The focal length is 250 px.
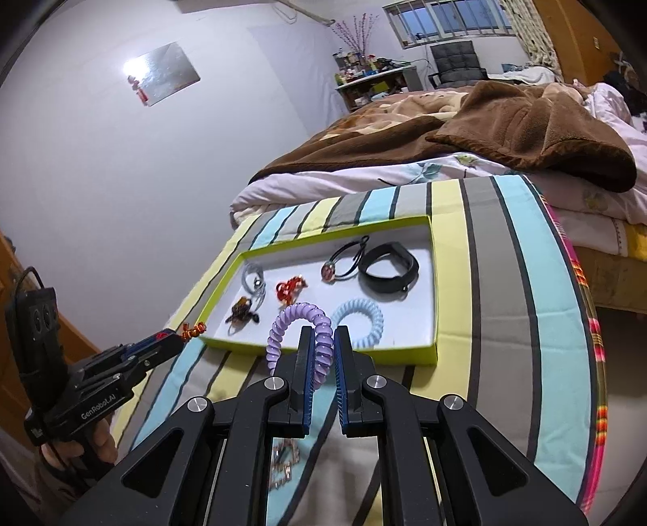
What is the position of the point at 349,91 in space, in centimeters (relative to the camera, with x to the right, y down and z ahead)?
(28.3, -180.1, 200.4)

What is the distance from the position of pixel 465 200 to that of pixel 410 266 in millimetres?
150

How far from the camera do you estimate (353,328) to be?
222mm

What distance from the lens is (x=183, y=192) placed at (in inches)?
46.39

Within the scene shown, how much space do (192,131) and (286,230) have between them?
1228 mm

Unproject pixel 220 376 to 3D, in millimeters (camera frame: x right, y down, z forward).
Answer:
(-116, 119, 249)

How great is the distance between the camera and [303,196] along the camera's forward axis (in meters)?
0.647

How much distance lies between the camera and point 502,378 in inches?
5.07

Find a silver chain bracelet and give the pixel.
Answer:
(283, 461)

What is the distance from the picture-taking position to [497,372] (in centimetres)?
13.4

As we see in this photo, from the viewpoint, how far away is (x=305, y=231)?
0.392 metres

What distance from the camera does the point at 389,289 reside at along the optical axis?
0.226 m

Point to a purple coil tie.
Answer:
(299, 327)

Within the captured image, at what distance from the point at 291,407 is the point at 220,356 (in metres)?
0.243

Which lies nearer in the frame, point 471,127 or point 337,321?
point 337,321

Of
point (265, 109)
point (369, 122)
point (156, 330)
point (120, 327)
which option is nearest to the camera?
point (369, 122)

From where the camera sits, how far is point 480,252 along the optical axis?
214 millimetres

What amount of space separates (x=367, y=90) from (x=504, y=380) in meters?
2.679

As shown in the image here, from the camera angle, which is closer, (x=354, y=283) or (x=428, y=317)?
(x=428, y=317)
